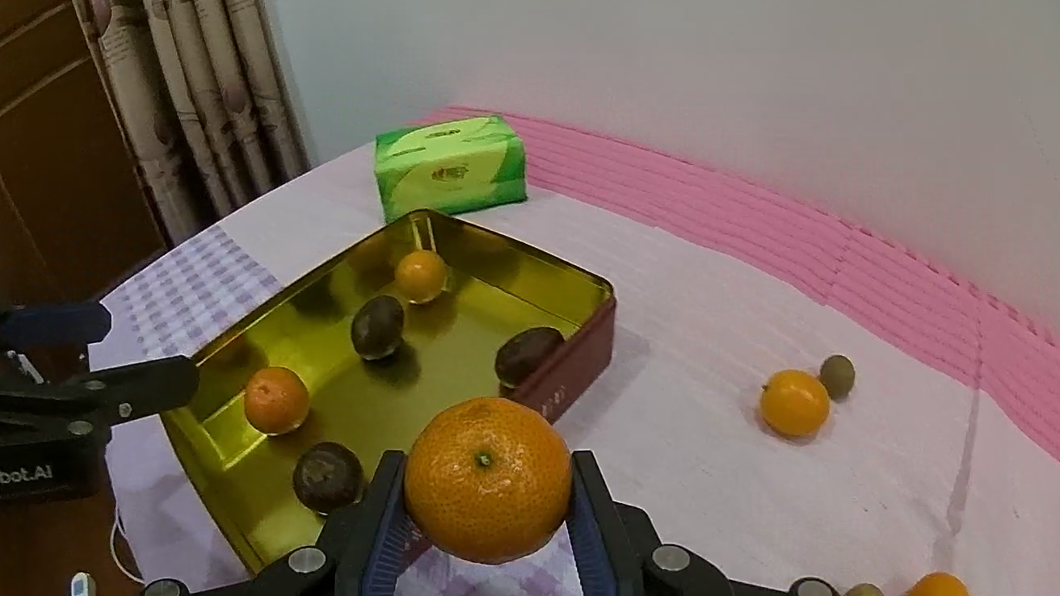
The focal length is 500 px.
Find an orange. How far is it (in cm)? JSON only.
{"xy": [795, 404], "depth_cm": 22.2}
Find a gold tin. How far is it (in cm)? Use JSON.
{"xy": [224, 428], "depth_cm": 29.0}
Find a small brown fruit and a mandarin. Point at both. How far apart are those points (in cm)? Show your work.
Small brown fruit: pixel (838, 373), depth ≈ 23.9 cm
Mandarin: pixel (488, 480), depth ≈ 9.9 cm
Offset across the image ≈ 20.7 cm
Depth offset = 23.9 - 9.9 = 14.0 cm
Distance = sqrt(offset across the image^2 + depth offset^2) = sqrt(20.7^2 + 14.0^2) = 25.0 cm
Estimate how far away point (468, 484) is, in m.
0.099
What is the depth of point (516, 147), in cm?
41.1
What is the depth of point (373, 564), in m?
0.080
